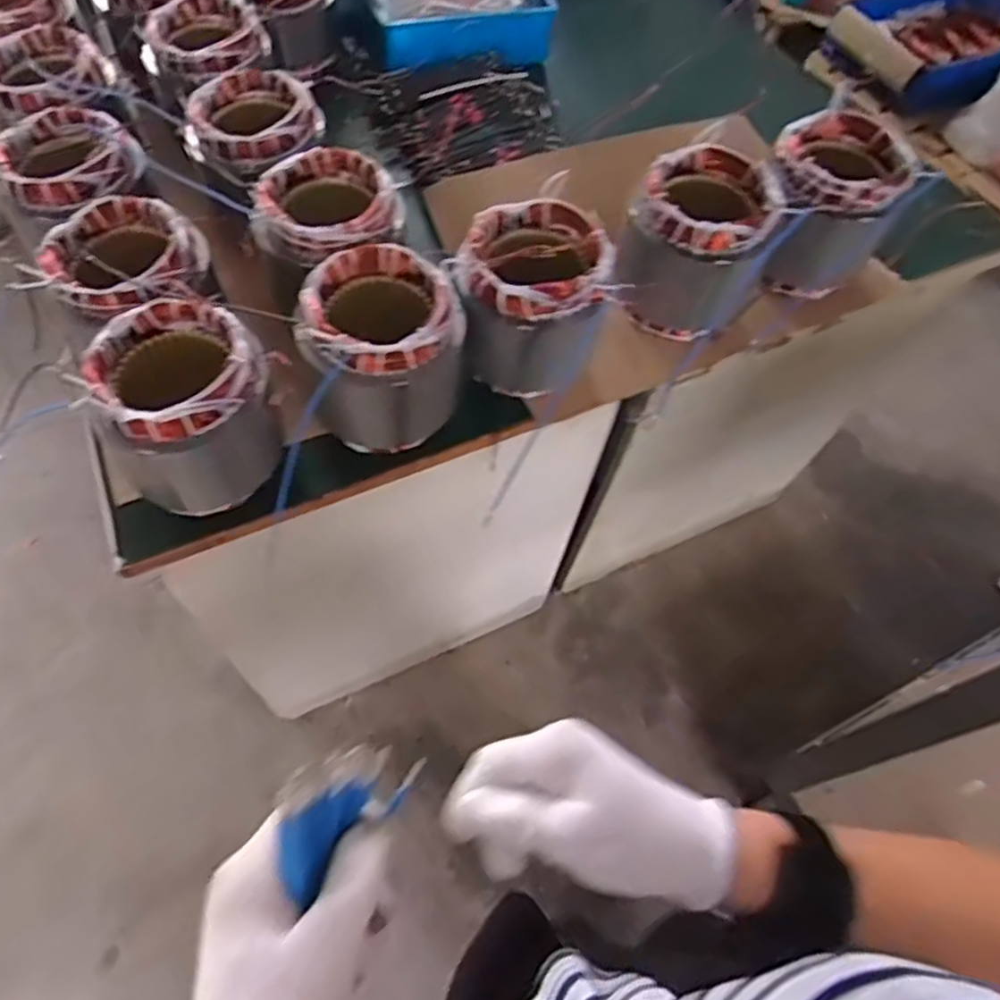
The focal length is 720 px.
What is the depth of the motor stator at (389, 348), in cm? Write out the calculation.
Edge pixels: (383, 242), (383, 454)
Real size ~ 21.0 cm
Apparent size = 454 - 242 = 212 px
Depth = focal length * real size / apparent size = 720 * 21.0 / 212 = 71.3 cm
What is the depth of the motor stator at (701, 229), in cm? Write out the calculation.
Edge pixels: (697, 143), (697, 339)
Real size ~ 21.8 cm
Apparent size = 339 - 143 = 196 px
Depth = focal length * real size / apparent size = 720 * 21.8 / 196 = 80.1 cm
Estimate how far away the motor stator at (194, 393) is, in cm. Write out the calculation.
Edge pixels: (189, 295), (189, 517)
Real size ~ 20.7 cm
Apparent size = 517 - 295 = 222 px
Depth = focal length * real size / apparent size = 720 * 20.7 / 222 = 67.1 cm
